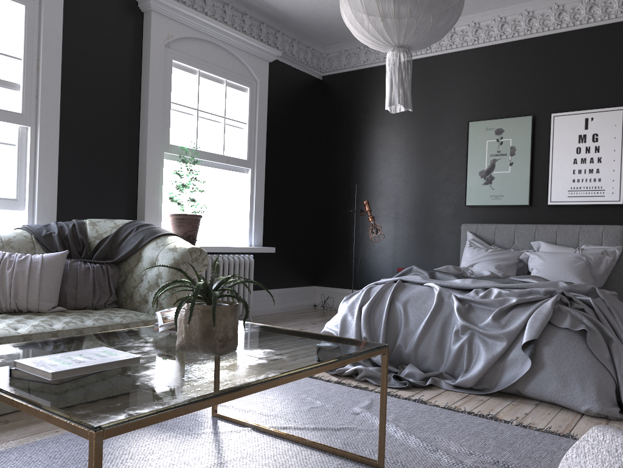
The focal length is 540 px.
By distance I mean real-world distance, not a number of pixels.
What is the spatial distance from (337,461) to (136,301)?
7.47 ft

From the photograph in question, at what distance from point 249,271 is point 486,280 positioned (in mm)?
3427

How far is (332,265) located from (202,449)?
559 cm

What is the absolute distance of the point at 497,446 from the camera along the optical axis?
274 cm

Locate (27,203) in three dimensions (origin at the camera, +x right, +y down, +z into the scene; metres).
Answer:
(-2.43, -0.35, 4.62)

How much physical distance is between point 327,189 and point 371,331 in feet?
13.5

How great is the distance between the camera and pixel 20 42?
14.9 feet

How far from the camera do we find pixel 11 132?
180 inches

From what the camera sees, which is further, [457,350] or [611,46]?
[611,46]

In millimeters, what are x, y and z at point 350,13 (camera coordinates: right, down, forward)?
(236, -1411, 3290)

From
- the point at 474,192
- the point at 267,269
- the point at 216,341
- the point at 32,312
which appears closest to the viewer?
the point at 216,341

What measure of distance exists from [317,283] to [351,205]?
1.31 m

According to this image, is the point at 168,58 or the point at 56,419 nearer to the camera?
the point at 56,419

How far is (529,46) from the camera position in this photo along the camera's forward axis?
644cm

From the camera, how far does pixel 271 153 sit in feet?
24.0

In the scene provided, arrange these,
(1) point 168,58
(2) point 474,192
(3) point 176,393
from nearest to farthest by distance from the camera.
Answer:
(3) point 176,393 → (1) point 168,58 → (2) point 474,192

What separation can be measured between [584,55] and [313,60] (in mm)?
3624

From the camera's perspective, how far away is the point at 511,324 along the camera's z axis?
380 cm

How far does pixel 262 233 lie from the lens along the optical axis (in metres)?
7.02

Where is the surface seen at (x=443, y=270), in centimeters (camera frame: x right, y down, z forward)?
(130, 25, 534)

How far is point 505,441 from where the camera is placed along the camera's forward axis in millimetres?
2821

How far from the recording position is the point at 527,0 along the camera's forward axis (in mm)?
6312

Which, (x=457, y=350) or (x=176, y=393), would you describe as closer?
(x=176, y=393)
